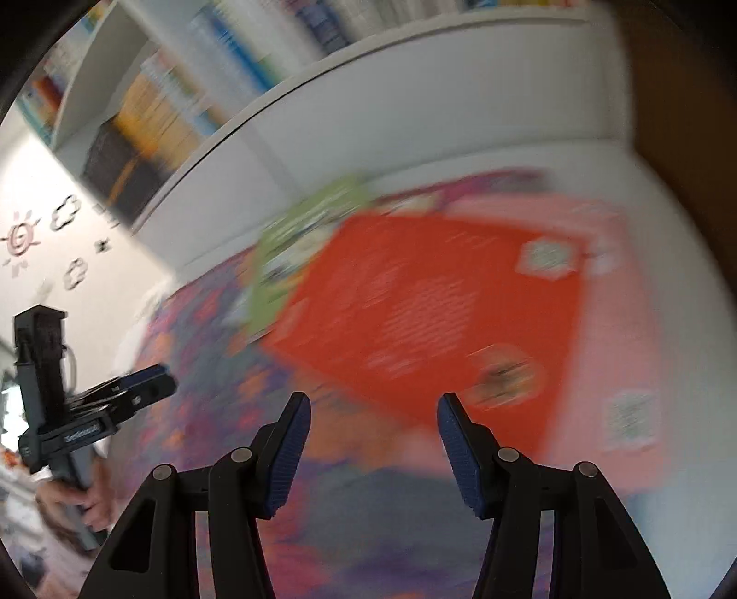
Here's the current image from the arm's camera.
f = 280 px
I'd like to know the distance between the red book near (x=428, y=314) and pixel (x=224, y=188). Round it. Answer in a sentence.
I'd say 43 centimeters.
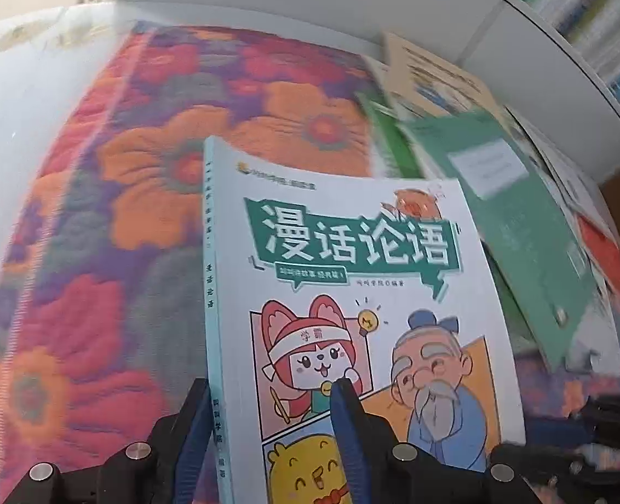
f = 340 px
I'd like to know the distance between the white comic-cover book near (x=357, y=319) and the flowered cloth near (x=83, y=319). Round it. Answer in a sentence.
I'd say 12 centimeters.
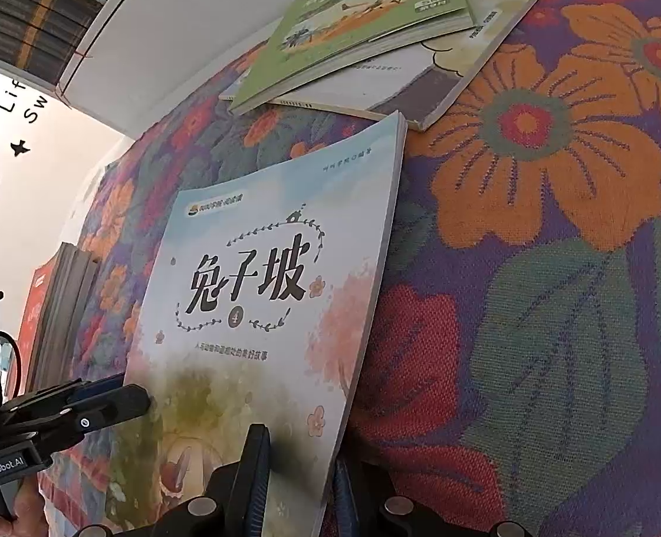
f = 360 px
I'd like to know the distance between pixel (x=252, y=130) and pixel (x=423, y=92). Round it. Answer in a sentence.
I'd say 13 centimeters.
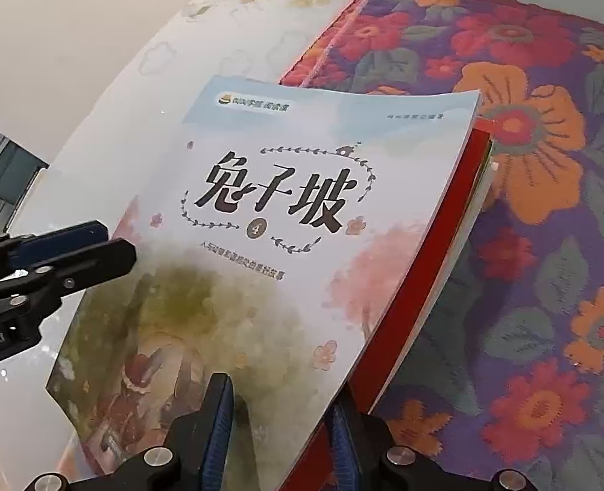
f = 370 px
I'd like to know the distance between pixel (x=456, y=360) and the red book near (x=427, y=261). Round it. Answer in a sentence.
I'd say 6 centimeters.
